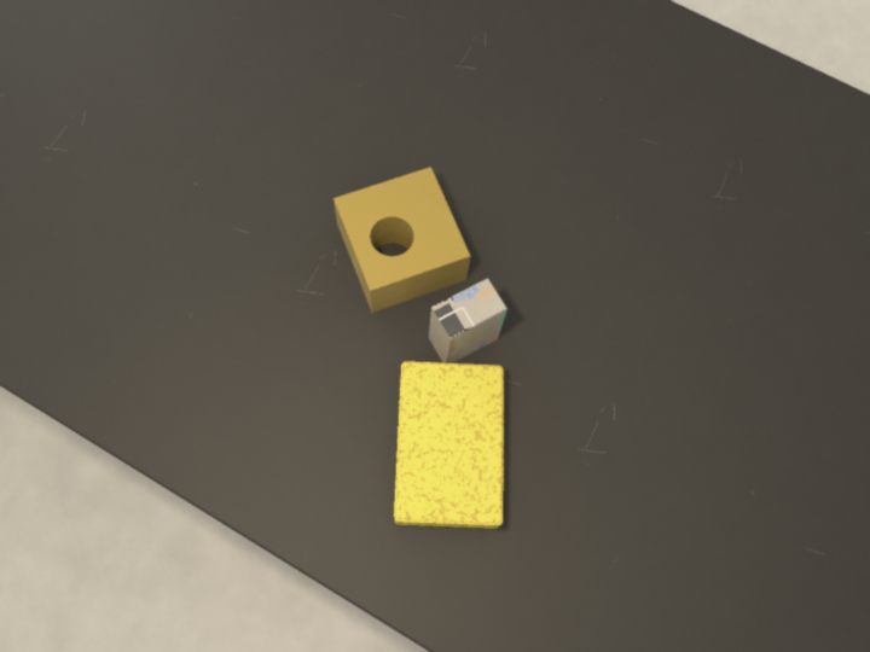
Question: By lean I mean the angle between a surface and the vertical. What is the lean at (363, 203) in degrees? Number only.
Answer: 90

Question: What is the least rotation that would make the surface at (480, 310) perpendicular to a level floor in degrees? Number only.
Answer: 90

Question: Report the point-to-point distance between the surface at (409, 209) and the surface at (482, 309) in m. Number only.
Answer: 0.103

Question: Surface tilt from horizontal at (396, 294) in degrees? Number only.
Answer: 90

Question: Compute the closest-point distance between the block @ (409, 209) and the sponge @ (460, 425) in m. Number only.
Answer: 0.053

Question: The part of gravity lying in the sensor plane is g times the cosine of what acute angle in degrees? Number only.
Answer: 70

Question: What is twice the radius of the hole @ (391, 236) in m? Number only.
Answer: 0.032

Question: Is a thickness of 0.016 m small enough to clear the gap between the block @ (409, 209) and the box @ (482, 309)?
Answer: yes

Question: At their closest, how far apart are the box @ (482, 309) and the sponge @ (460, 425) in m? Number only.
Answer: 0.005

